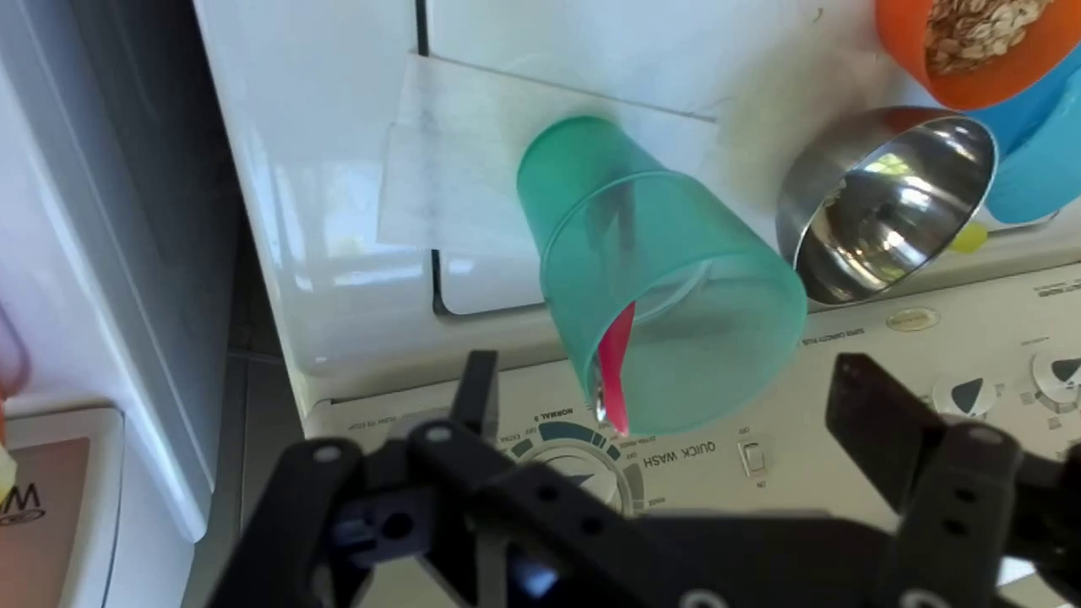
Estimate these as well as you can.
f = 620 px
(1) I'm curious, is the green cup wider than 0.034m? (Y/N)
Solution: Y.
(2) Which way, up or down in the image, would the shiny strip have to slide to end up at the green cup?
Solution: up
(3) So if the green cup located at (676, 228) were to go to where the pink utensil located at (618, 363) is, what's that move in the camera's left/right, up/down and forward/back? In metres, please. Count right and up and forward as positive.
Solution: (-0.019, -0.047, 0.005)
